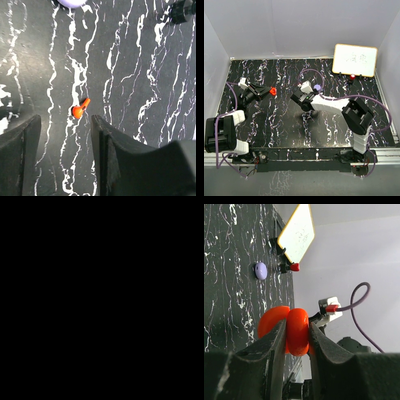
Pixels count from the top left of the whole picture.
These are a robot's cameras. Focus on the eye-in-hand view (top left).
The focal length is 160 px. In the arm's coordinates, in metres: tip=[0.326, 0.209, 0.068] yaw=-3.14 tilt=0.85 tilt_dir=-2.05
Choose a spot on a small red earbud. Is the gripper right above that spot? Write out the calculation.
Small red earbud: at (80, 109)
Going straight down, the gripper lands at: (45, 106)
Error right in the picture ≈ 0.048 m
Error up in the picture ≈ -0.007 m
Picture right, in the arm's axes = (cos(yaw), sin(yaw)) = (cos(-3.14), sin(-3.14)) = (-1.000, -0.002)
Picture up, in the arm's axes = (-sin(yaw), cos(yaw)) = (0.002, -1.000)
Move = error right * picture right + error up * picture up = 0.048 * (-1.000, -0.002) + (-0.007) * (0.002, -1.000) = (-0.048, 0.007) m
Target = tip + move = (0.326, 0.209) + (-0.048, 0.007) = (0.278, 0.216) m
Length of the move = sqrt((-0.048)^2 + 0.007^2) = 0.049 m
Lined up (within 0.02 m)? 0.049 >= 0.02, so no
